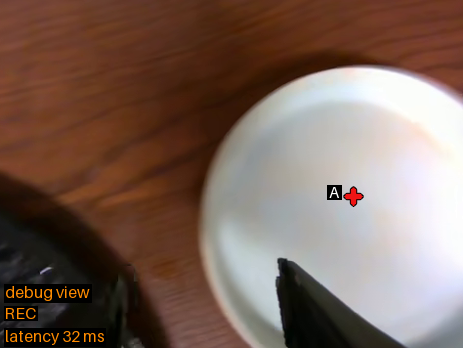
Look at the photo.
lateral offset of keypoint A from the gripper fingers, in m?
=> Measured left/right from the fingertips, keypoint A sits 0.103 meters right.
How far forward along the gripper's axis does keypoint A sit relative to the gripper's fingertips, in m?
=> Ignoring sideways offset, keypoint A is ahead of the fingertips along the gripper's pointing direction by 0.110 meters.
